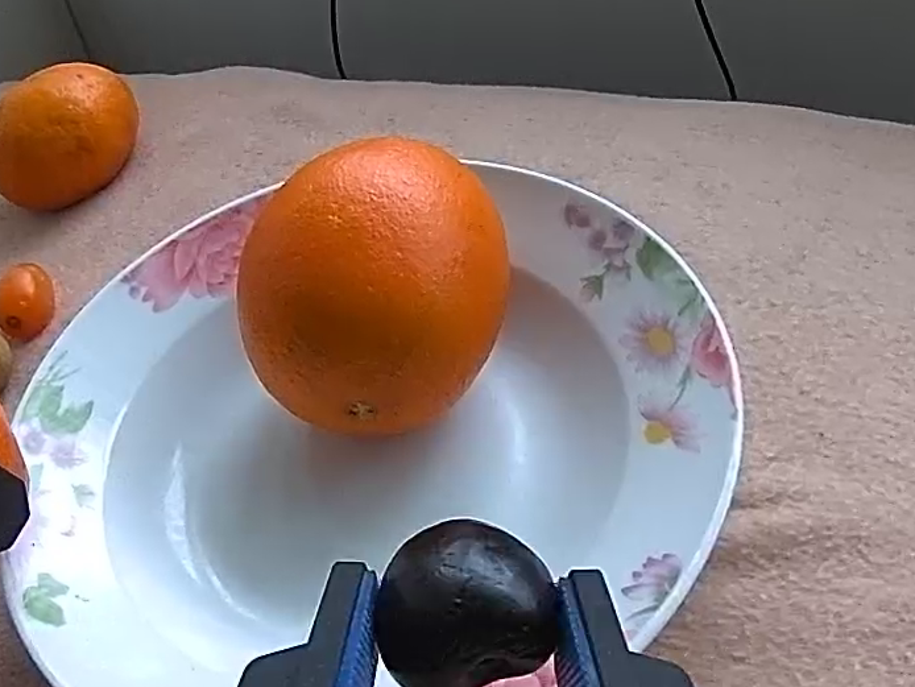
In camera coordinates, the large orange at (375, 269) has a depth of 0.16 m.
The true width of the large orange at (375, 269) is 0.06 m.
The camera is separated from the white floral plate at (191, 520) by 0.19 m.
